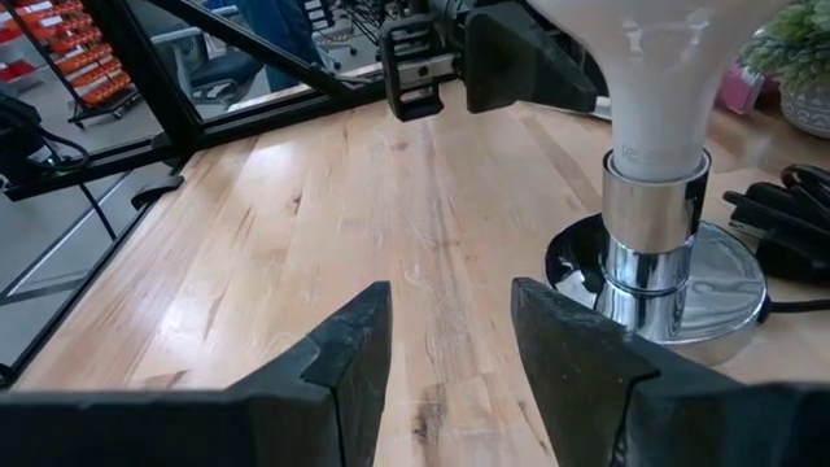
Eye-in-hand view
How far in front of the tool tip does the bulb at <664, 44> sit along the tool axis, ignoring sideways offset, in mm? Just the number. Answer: 39
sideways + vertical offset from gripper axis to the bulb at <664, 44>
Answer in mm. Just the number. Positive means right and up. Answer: (63, 65)
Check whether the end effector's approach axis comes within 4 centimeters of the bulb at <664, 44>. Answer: No.
